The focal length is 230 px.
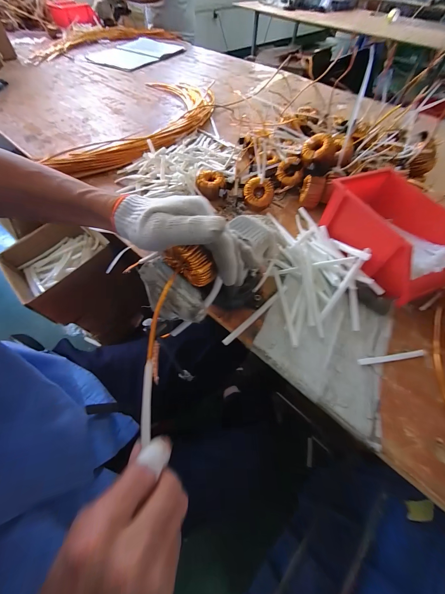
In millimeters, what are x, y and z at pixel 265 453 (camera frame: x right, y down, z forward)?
(202, 726, 1076)

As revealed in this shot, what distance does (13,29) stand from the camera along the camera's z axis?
1.49 m

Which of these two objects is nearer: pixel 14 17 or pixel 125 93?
pixel 125 93

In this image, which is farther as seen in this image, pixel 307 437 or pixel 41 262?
pixel 307 437

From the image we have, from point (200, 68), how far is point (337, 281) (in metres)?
1.48

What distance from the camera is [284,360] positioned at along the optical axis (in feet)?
1.22

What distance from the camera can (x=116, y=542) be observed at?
0.476ft

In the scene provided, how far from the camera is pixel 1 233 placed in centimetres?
173.4

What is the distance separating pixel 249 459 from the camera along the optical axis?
42.21 inches

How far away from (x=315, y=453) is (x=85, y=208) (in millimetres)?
1221

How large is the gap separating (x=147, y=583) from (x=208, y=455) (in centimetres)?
112.7

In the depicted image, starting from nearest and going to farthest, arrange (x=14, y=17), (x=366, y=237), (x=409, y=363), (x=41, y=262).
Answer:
(x=409, y=363), (x=366, y=237), (x=41, y=262), (x=14, y=17)

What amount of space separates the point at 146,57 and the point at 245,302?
168.0 centimetres

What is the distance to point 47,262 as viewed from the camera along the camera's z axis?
961 millimetres

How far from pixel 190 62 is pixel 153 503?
1858 millimetres

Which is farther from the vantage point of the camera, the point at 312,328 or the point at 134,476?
the point at 312,328

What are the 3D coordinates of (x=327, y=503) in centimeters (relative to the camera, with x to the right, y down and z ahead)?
(35.0, 68.5, 77.1)

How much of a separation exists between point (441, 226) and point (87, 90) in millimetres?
1356

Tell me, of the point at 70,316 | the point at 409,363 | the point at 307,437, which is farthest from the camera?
the point at 307,437

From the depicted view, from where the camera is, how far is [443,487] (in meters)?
0.29

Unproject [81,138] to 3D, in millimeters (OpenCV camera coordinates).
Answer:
(-464, -521, 762)

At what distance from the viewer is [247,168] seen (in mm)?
648

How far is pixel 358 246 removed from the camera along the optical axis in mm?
436
